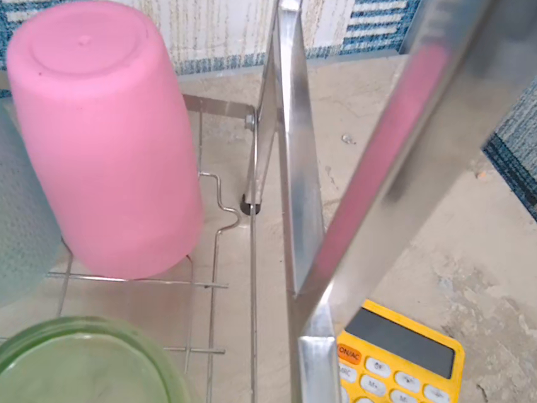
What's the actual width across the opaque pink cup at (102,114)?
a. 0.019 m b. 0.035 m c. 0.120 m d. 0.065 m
d.
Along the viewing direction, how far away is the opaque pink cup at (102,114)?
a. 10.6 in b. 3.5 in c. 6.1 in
c.
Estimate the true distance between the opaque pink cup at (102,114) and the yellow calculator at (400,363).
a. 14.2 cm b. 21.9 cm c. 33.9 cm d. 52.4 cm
b.
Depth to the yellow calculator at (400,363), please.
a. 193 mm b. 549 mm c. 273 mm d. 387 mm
c.
